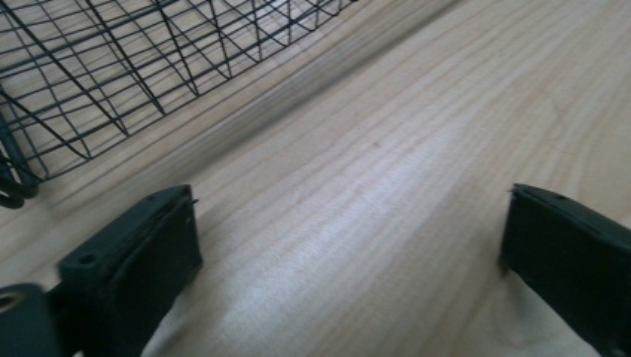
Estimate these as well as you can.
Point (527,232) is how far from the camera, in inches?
Its depth is about 3.1 in.
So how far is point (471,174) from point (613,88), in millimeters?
The distance is about 78 mm.
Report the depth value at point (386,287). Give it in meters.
Somewhere near 0.096 m.
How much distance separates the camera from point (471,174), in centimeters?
It's about 11.3 cm away.
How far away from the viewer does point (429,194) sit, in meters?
That's 0.110 m.
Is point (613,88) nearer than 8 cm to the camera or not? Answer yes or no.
No
